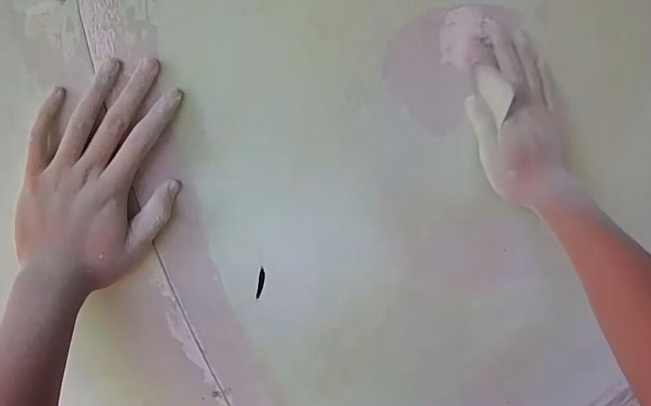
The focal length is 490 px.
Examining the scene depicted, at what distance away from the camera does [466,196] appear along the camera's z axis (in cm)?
49.0

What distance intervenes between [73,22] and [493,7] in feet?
1.23

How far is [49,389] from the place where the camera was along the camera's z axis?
272 mm

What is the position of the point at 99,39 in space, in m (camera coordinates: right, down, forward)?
(-0.173, -0.122, 0.328)

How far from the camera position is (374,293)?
1.598ft

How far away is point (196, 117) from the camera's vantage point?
0.38 meters

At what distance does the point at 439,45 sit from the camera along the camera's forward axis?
427mm

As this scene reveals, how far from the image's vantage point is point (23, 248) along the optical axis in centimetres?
32.3

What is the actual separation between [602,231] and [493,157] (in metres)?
0.13

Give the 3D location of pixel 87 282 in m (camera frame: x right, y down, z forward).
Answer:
(-0.180, 0.059, 0.334)

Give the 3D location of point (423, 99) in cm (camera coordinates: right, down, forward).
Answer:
(8.9, -9.6, 43.9)

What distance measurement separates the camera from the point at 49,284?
305 mm

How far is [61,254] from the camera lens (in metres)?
0.33

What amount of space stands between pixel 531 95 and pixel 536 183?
0.09 metres

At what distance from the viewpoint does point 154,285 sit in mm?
403
